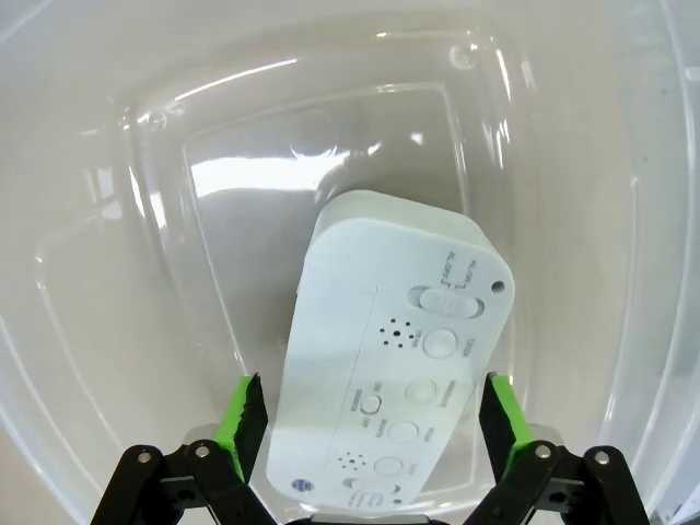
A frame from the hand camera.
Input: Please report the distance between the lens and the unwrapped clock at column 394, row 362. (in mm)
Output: approx. 132 mm
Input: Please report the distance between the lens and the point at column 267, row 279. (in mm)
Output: approx. 179 mm
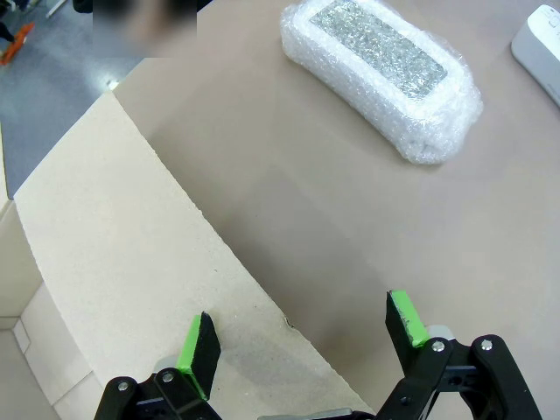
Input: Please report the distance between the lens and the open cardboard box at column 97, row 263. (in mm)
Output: approx. 162 mm
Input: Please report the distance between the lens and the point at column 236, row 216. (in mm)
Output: approx. 261 mm
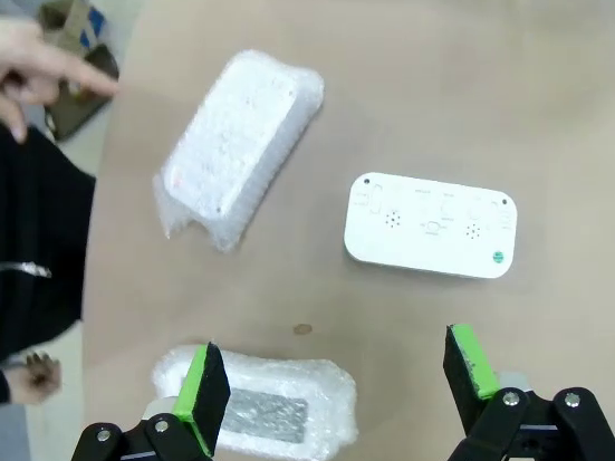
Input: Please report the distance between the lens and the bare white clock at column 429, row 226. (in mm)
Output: approx. 301 mm
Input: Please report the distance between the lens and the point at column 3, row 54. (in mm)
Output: approx. 229 mm
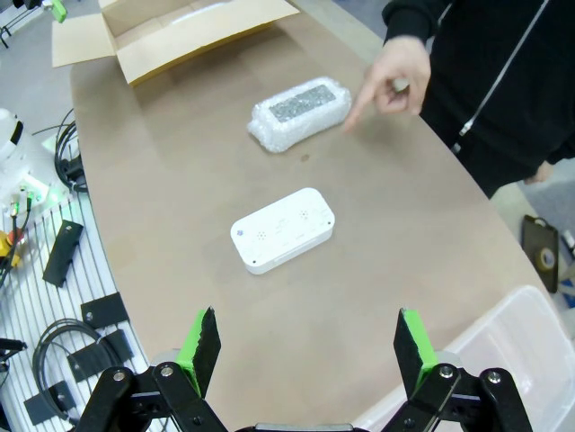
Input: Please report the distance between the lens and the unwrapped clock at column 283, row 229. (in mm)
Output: approx. 429 mm
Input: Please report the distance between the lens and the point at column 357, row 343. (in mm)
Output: approx. 418 mm
